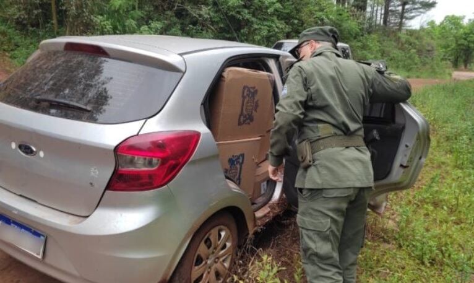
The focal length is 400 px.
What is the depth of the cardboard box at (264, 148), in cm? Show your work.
Edges: (267, 129), (262, 161)
True span ≈ 26.4 cm
Span in the image = √((267 − 262)² + (161 − 129)²) = 32 px
Distance from the camera = focal length × true span ÷ span in the image = 400 × 26.4 ÷ 32 = 330.0 cm
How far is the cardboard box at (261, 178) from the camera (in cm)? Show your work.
Edges: (265, 160), (252, 200)
True span ≈ 35.1 cm
Span in the image = √((265 − 252)² + (200 − 160)²) = 42 px
Distance from the camera = focal length × true span ÷ span in the image = 400 × 35.1 ÷ 42 = 334.3 cm
